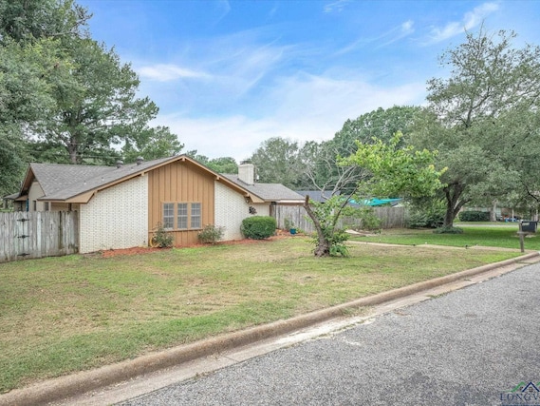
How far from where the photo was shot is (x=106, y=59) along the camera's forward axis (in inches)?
1121

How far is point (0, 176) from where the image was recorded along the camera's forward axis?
17.3 meters

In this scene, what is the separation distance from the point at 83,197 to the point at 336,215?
324 inches

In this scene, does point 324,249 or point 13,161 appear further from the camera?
point 13,161

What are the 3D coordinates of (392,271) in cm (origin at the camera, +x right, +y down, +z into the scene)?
(291, 163, 867)

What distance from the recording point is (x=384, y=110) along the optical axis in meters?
53.2

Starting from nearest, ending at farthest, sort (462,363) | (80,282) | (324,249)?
1. (462,363)
2. (80,282)
3. (324,249)

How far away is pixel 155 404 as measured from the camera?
9.44ft

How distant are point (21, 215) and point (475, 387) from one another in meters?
12.3

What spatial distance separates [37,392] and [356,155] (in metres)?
8.71

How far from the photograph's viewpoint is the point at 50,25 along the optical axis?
68.4 feet

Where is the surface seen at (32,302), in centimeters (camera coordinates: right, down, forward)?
(-396, 166, 585)

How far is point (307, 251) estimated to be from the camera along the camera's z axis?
12.8 m

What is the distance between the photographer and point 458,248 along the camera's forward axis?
1363 centimetres

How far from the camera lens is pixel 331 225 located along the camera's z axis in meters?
11.2

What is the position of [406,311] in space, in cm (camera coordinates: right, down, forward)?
(213, 169, 570)

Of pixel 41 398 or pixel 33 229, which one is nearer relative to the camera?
pixel 41 398

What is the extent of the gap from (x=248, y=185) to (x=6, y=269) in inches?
636

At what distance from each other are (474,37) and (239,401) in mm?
21611

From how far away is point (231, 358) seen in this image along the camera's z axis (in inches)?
150

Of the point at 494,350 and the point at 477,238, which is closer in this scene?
the point at 494,350

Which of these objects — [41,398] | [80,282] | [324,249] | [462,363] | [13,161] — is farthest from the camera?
[13,161]

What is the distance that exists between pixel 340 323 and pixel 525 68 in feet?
63.2
